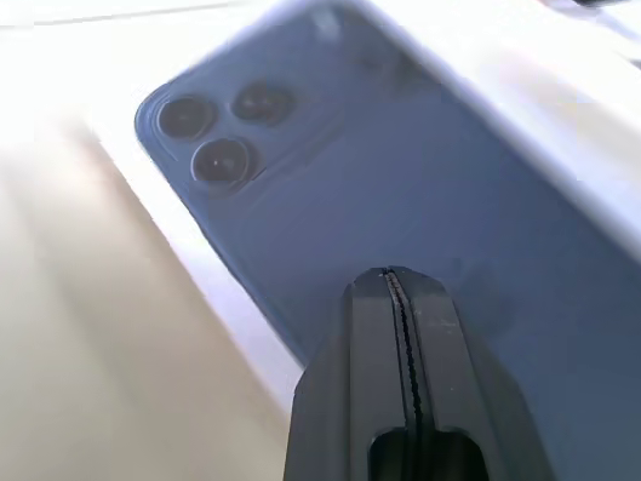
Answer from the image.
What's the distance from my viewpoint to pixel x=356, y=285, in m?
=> 0.084 metres
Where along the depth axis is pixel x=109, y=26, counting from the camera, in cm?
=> 18.8 centimetres
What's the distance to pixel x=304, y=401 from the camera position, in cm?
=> 6.6 centimetres
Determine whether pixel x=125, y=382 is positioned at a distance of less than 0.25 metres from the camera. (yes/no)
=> yes
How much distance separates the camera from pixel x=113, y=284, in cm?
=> 11.8 centimetres
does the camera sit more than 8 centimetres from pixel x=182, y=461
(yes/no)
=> yes
